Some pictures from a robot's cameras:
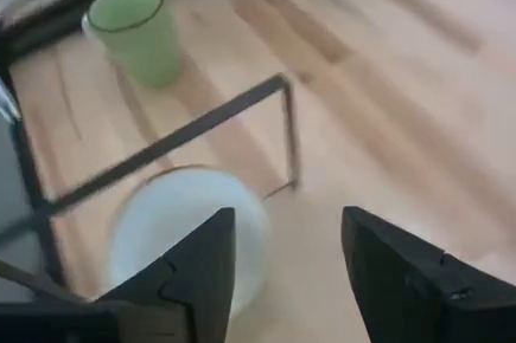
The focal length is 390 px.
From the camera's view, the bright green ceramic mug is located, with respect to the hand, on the left.
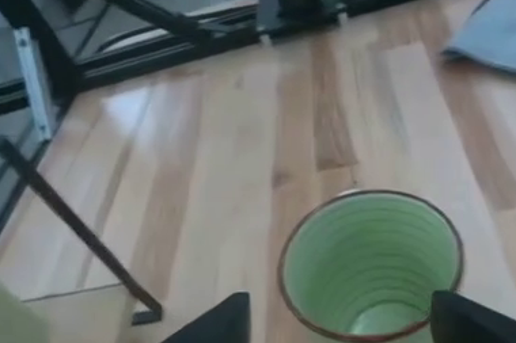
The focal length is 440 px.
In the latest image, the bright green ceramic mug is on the right.
